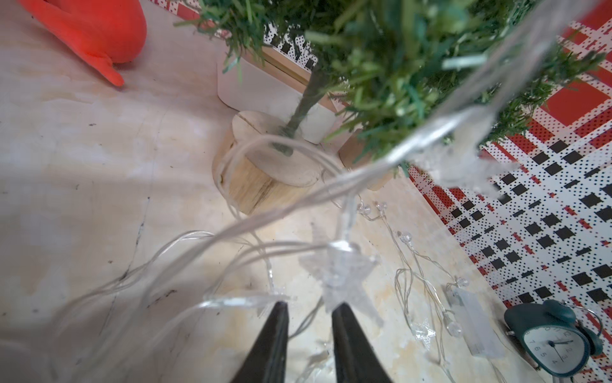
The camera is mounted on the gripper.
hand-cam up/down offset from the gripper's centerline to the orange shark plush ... up 4.7in
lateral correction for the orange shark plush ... left
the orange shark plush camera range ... 7.0in
